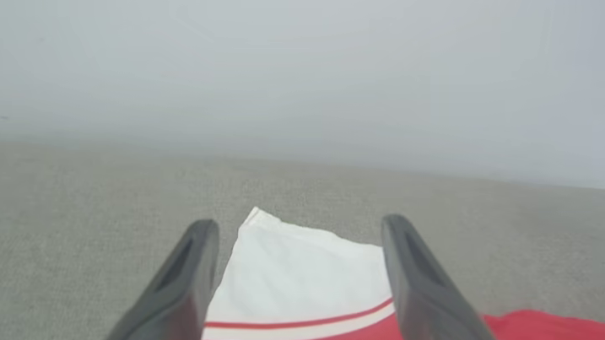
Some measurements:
1. The spot at pixel [32, 277] — depth? In millimeters, please.
287 mm or so.
2. I want to know how far the spot at pixel [198, 121] is from the camera. In millimeters, please.
Around 602 mm.
3. From the spot at pixel [198, 121], how far is the spot at pixel [310, 337]? In millimeters, please.
Just about 401 mm.
4. I need the actual distance from the spot at pixel [433, 13] to the spot at pixel [289, 304], not the on-screen one. In millimeters, please.
It comes to 430 mm.
5. What is the distance between the camera and the spot at pixel [310, 337]? In millimeters, please.
Estimated at 279 mm.
6. Which is nearer to us in this shot, the spot at pixel [433, 13] or the spot at pixel [289, 304]?
The spot at pixel [289, 304] is nearer.
7. How far is the spot at pixel [300, 227] from me, looking through this camera? In millimeters, please.
The spot at pixel [300, 227] sits about 365 mm away.
